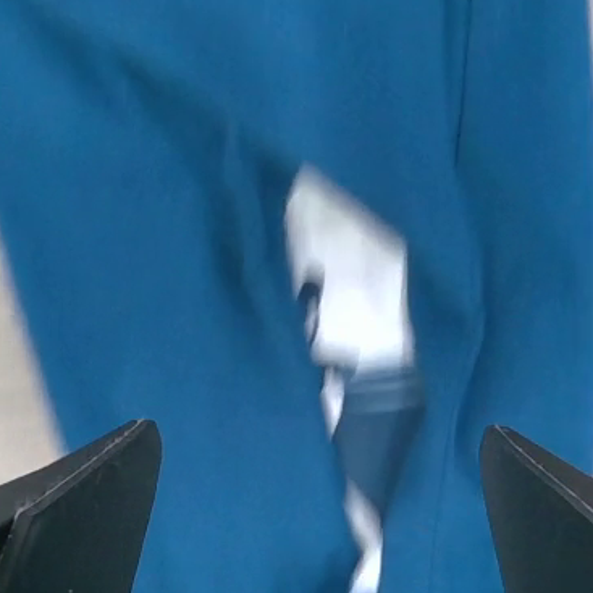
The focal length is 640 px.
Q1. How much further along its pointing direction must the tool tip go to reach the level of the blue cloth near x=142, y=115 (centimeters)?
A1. 14.0

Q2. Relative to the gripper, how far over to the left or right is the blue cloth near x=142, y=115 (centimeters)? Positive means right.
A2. -6.7

